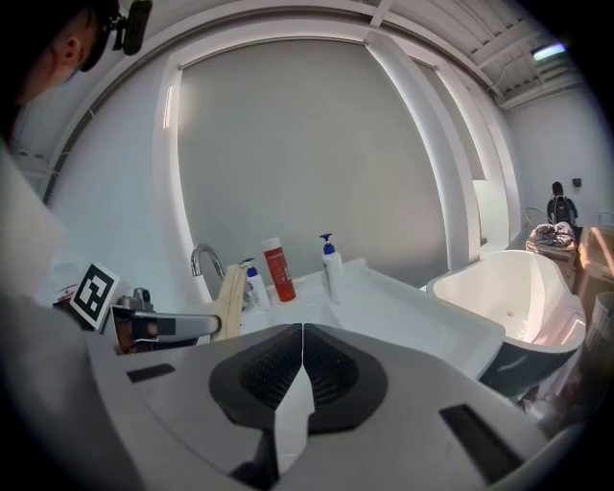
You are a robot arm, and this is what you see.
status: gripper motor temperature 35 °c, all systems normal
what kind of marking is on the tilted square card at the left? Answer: it has a blocky black and white pattern, like a printed marker tag.
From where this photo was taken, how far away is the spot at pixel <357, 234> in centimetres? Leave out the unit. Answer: 70.2
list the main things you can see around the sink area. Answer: a faucet, a red container, a white pump bottle with a blue top, another white bottle, a tan cloth-like item
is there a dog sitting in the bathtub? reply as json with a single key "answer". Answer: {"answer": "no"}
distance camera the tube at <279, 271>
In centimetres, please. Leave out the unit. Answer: 46.4
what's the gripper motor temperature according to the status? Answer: 35 °c
